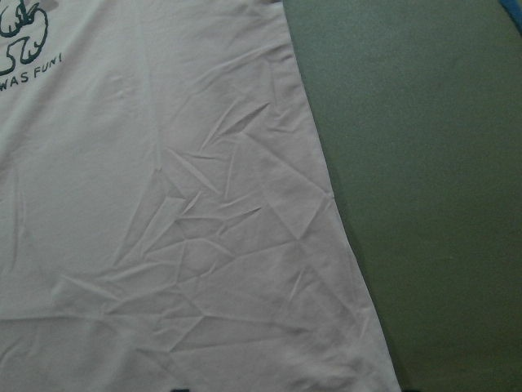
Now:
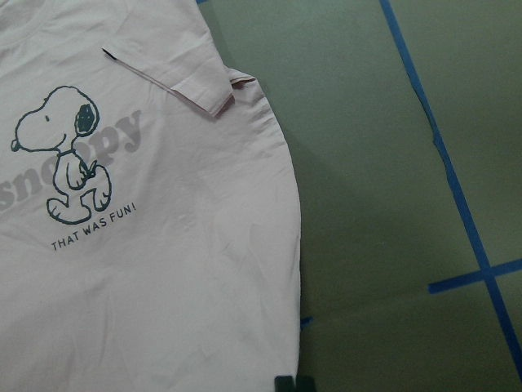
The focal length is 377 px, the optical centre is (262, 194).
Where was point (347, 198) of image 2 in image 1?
[385, 175]
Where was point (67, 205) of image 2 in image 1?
out of view
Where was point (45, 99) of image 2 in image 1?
out of view
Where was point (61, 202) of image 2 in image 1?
out of view
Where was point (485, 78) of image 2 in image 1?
out of view
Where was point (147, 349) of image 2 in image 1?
out of view
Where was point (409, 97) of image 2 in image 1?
[492, 15]
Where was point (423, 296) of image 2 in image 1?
out of view
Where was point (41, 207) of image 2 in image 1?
out of view
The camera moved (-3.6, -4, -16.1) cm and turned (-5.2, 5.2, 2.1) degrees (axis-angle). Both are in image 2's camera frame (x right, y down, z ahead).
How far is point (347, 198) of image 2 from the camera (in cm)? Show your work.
Match in image 1: (385, 175)
Lens distortion: small
Corrected for the turn = (385, 175) rotated by (5.2, -5.2, -2.1) degrees = (348, 138)
Disparity in y = 138 - 198 = -60 px
Pixels from centre = 138 - 194 = -56 px
Depth = (focal length × move down - pixels from centre × move ahead) / disparity = (377 × (-4) - (-56) × (-16.1)) / (-60) = (-1508 - 901.6) / (-60) = -2409.6 / (-60) = 40.2 cm
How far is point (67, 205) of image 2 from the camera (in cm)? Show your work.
Match in image 1: out of view, so can't triangulate
Depth ≈ 44.9 cm
